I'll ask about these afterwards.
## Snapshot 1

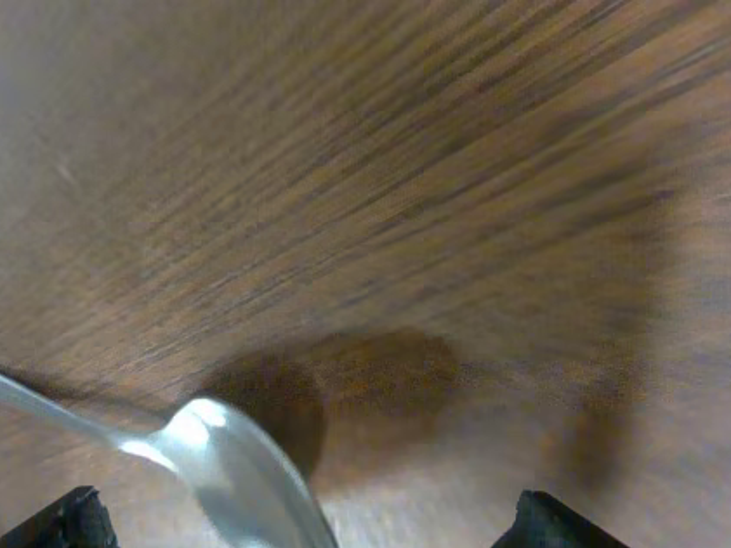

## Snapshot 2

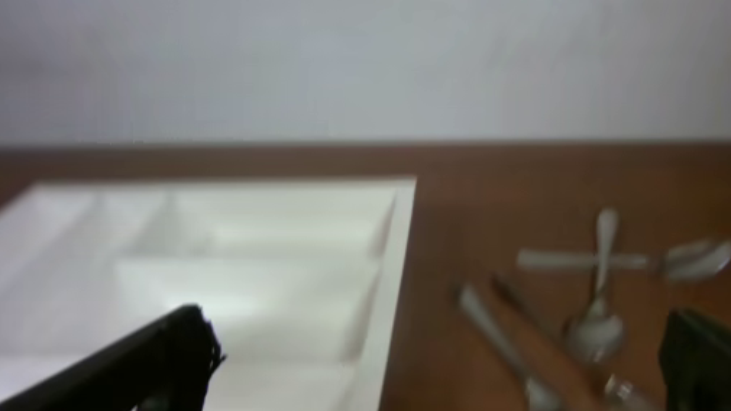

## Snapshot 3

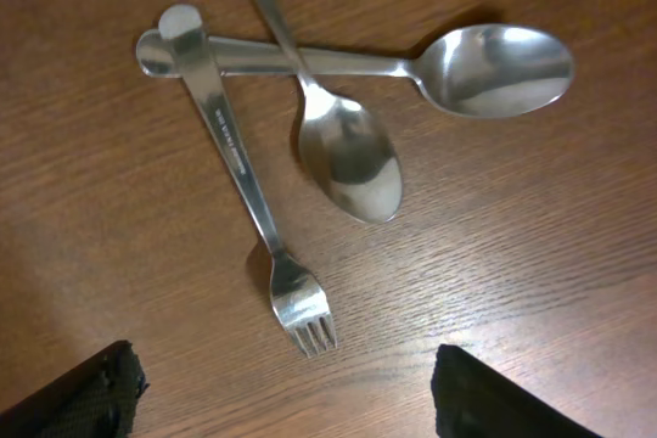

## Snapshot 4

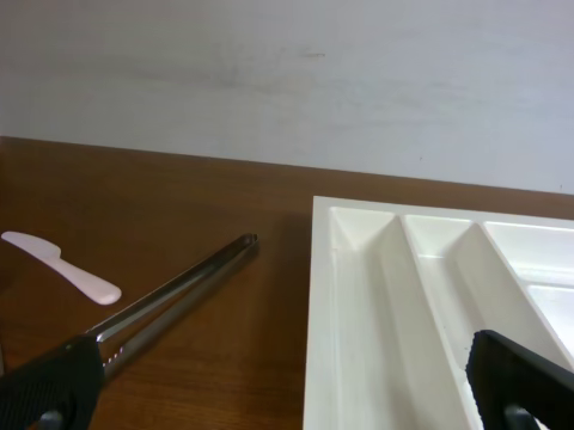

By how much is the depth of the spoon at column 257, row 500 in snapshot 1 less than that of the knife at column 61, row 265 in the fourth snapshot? 23.9 centimetres
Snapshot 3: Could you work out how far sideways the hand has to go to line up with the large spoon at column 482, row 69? 9.2 centimetres right
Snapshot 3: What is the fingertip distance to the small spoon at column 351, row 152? Approx. 10.8 centimetres
